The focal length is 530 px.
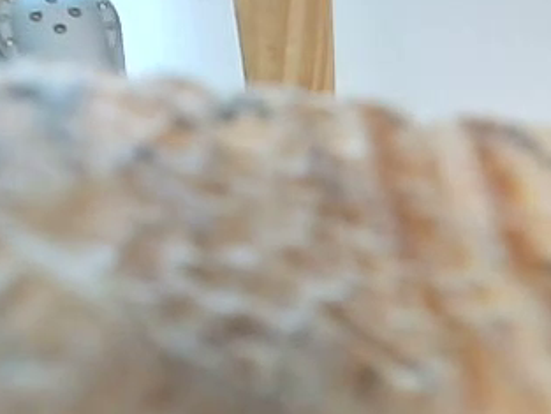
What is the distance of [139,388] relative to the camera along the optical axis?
0.204ft

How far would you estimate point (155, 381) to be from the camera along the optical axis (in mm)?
63

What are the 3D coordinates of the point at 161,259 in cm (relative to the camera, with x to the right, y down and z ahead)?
(-1.6, 0.8, 7.6)

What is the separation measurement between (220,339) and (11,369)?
0.025 metres

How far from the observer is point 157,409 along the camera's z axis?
61 millimetres

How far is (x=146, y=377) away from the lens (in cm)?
6.3

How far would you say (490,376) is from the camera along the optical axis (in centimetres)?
6.8

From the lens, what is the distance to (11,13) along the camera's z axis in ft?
1.051

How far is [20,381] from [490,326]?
63mm

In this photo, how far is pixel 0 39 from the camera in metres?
0.327

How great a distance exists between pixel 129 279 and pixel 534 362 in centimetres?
5.7

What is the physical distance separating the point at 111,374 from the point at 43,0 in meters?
0.309

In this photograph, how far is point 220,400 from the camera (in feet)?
0.202

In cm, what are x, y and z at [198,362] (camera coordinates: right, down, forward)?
(-1.0, 1.9, 6.4)

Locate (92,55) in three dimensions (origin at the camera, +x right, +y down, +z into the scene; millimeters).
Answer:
(-110, -89, 337)

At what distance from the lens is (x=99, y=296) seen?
0.070 m
